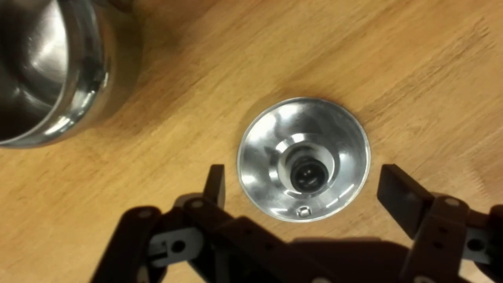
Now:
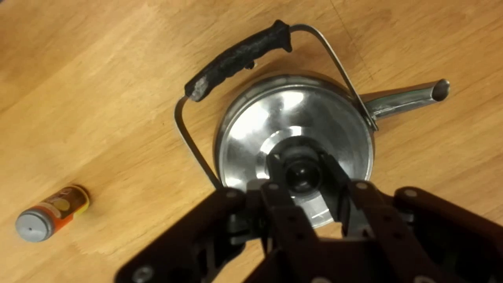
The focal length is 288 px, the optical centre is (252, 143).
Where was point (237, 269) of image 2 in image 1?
[86, 206]
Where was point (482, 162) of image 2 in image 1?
[366, 19]
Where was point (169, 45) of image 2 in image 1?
out of view
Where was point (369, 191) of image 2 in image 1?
on the gripper
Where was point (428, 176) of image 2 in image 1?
[299, 48]
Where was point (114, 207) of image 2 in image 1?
out of view
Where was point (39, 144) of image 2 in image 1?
out of view
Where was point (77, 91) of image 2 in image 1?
out of view
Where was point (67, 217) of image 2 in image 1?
out of view
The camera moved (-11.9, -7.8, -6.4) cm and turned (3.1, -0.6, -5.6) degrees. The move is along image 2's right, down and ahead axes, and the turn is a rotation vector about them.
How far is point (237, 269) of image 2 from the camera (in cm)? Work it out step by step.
In image 1: (86, 206)
Lens distortion: small
Without the rotation = (86, 206) rotated by (-3.1, 0.6, 5.6) degrees = (82, 206)
Parallax in x = 82 - 237 = -155 px
Pixels from centre = 82 - 252 = -170 px
Depth = (focal length * move right - pixels from centre * move ahead) / parallax = (288 * (-11.9) - (-170) * (-6.4)) / (-155) = (-3427.2 - 1088) / (-155) = -4515.2 / (-155) = 29.1 cm
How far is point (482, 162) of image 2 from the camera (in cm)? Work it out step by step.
In image 1: (366, 19)
Lens distortion: small
Without the rotation = (366, 19) rotated by (-3.1, 0.6, 5.6) degrees = (378, 48)
Parallax in y = 48 - 162 = -114 px
Pixels from centre = 48 - 143 = -95 px
Depth = (focal length * move down - pixels from centre * move ahead) / parallax = (288 * (-7.8) - (-95) * (-6.4)) / (-114) = (-2246.4 - 608) / (-114) = -2854.4 / (-114) = 25.0 cm
